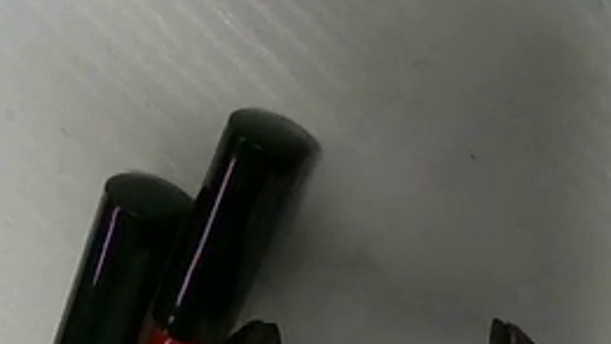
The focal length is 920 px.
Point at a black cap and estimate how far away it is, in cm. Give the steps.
Location: (143, 211)
Edges: (78, 271), (152, 296)
Span in pixels = √((152 − 78)² + (296 − 271)²) = 78 px
Real span ≈ 1.3 cm
Distance from the camera = focal length × real span / span in pixels = 920 × 1.3 / 78 = 15.3 cm
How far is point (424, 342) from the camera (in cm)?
15.6
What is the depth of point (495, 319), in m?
0.15
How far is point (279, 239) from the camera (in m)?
0.15
